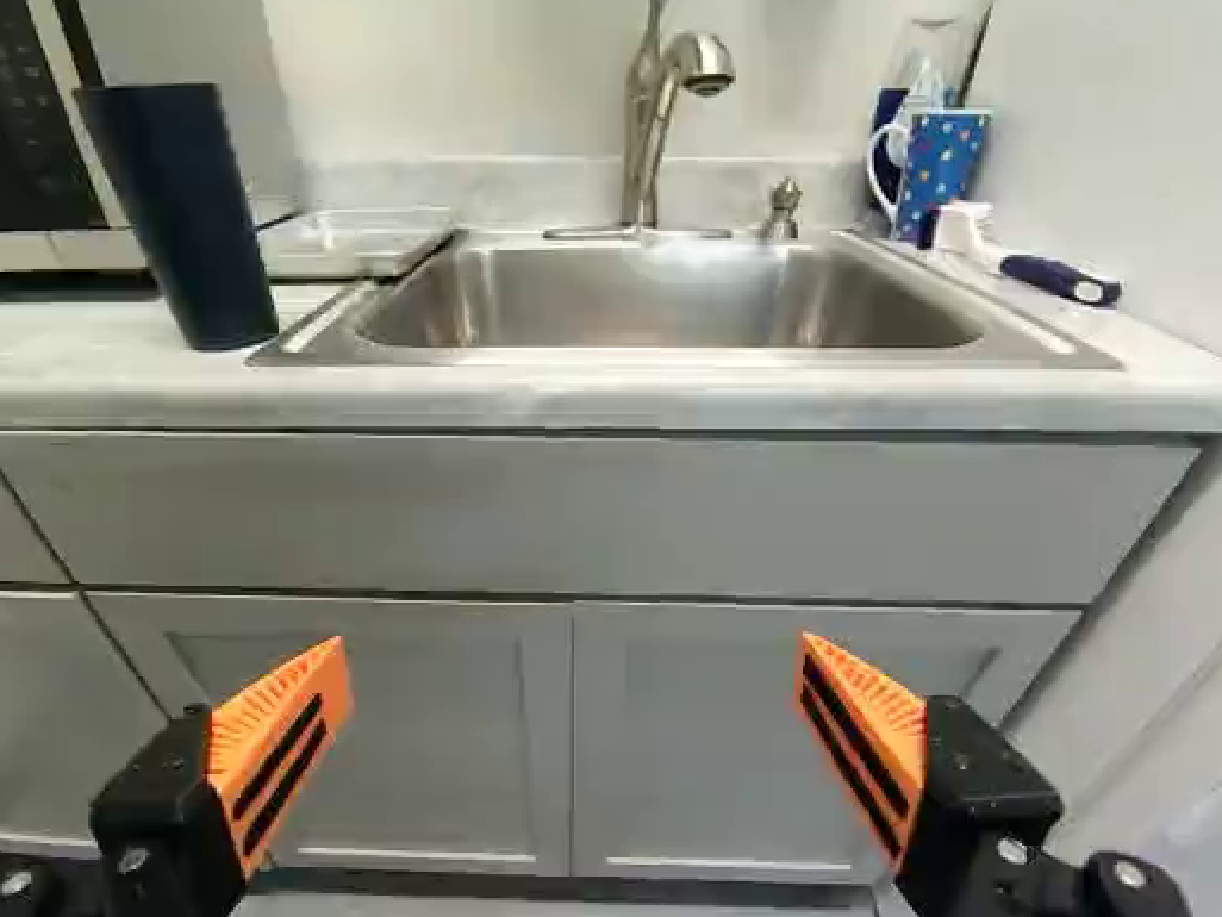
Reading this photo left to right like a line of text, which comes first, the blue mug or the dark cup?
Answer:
the dark cup
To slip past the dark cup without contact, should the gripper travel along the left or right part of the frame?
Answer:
right
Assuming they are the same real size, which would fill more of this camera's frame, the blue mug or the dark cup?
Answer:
the dark cup
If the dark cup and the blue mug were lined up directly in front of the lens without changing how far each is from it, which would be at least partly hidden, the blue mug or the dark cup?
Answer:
the blue mug
